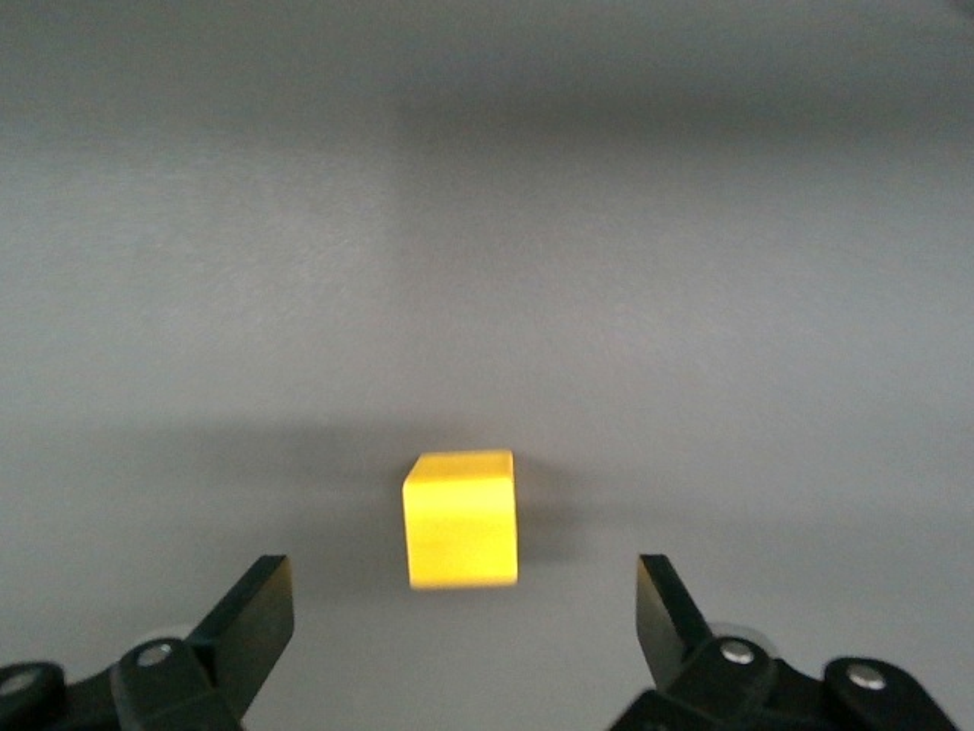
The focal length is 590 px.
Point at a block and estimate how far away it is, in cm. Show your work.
Location: (460, 520)
Endpoints: (404, 522), (517, 517)
Span in pixels = sqrt((517 - 404)^2 + (522 - 517)^2) = 113 px
True span ≈ 4.9 cm
Depth = focal length * true span / span in pixels = 590 * 4.9 / 113 = 25.6 cm
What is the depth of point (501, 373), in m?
0.31
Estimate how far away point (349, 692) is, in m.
0.32
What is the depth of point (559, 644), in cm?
32.0
